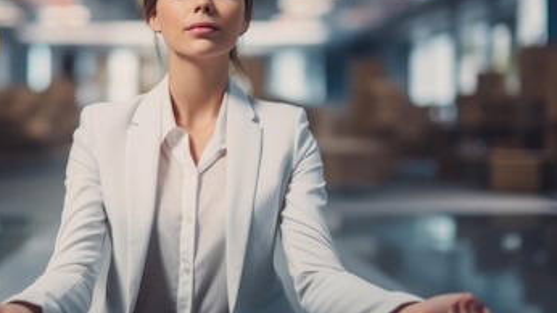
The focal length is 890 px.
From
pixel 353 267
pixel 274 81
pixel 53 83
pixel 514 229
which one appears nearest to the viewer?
pixel 353 267

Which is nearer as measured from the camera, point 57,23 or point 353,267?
point 353,267

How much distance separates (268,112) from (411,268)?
9.94 feet

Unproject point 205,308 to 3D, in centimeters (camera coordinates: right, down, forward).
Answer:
(-16, 32, 190)

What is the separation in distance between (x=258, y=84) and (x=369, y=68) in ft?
10.3

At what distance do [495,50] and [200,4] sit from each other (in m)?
21.5

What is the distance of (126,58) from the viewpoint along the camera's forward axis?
3880 cm

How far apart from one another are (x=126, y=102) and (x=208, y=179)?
0.26 meters

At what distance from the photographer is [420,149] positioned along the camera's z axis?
13.5 m

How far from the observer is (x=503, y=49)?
21.8m

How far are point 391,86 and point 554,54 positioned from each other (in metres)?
2.13

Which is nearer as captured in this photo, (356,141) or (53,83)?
(356,141)

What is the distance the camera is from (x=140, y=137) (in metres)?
1.86

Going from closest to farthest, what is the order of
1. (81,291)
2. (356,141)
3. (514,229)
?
(81,291), (514,229), (356,141)

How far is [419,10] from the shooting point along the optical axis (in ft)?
89.4

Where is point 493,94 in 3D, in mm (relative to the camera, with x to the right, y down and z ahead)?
(2739, -797, 11751)

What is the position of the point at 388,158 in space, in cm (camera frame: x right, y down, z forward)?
(143, 3, 1188)

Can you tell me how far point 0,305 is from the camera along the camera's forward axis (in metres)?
1.53

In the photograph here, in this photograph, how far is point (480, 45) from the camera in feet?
78.8

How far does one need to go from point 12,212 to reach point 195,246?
243 inches

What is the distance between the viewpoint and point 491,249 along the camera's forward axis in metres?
5.67

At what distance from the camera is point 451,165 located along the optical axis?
12.8 m
